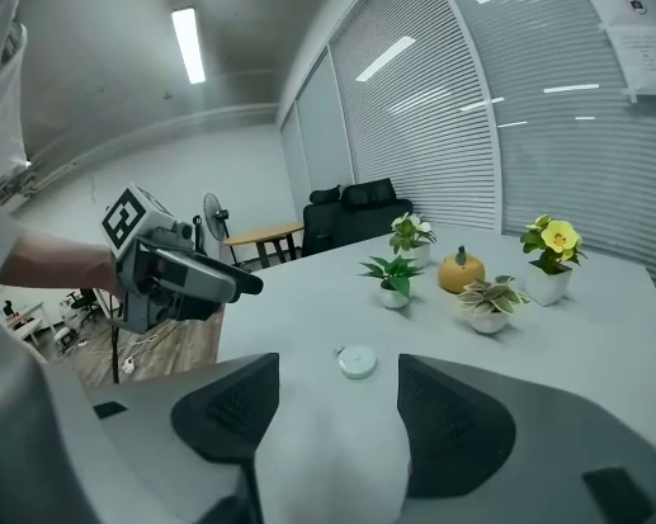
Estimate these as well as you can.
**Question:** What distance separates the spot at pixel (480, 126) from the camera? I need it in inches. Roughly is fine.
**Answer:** 22in

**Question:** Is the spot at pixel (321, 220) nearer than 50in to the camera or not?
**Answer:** nope

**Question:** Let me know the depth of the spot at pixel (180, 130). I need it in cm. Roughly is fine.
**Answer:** 261cm

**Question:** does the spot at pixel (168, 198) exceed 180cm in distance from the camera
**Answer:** yep

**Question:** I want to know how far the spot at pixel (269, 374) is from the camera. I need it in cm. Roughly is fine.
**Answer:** 9cm

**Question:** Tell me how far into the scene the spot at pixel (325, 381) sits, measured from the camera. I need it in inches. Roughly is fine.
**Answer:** 9in

